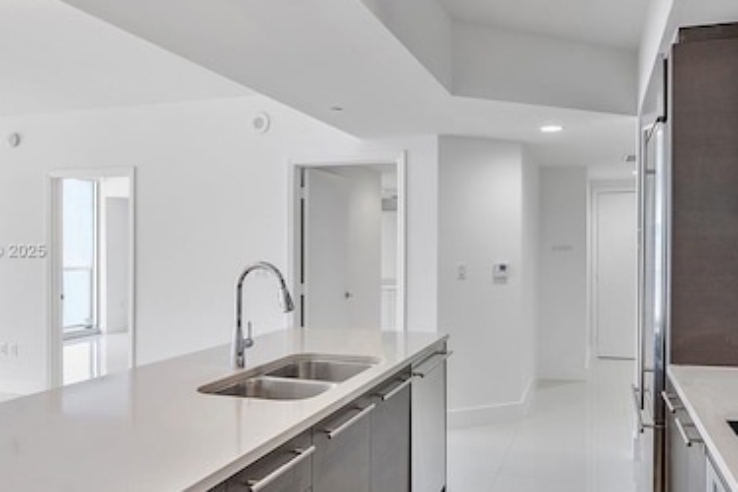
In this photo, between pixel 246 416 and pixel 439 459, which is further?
pixel 439 459

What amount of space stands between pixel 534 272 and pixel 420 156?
1803 millimetres

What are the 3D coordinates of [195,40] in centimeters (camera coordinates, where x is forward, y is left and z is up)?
(255, 71, 86)

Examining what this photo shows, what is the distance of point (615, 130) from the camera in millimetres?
4276

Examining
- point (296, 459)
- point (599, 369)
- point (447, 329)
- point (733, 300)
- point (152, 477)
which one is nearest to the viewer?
point (152, 477)

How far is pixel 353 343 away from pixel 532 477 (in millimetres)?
1562

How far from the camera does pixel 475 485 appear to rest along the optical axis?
3.46 meters

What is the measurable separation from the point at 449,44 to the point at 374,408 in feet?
7.17

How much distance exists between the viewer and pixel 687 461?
1737mm

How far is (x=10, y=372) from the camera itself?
19.9 ft

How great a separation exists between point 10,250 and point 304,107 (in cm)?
390

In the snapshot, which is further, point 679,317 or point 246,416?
point 679,317

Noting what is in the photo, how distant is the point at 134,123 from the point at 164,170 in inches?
21.3

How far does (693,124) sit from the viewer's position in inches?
84.3

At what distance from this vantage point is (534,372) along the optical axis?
224 inches

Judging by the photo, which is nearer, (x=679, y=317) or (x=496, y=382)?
(x=679, y=317)

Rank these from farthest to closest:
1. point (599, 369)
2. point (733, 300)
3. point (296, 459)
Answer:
1. point (599, 369)
2. point (733, 300)
3. point (296, 459)

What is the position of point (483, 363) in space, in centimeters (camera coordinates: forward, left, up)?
(475, -94, -96)

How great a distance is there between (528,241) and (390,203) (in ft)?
10.1

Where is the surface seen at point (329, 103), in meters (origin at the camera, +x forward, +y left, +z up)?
(3.68, 0.23, 0.87)

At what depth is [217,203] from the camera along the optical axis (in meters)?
5.28

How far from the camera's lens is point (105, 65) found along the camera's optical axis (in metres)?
4.43

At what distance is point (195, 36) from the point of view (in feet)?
8.22
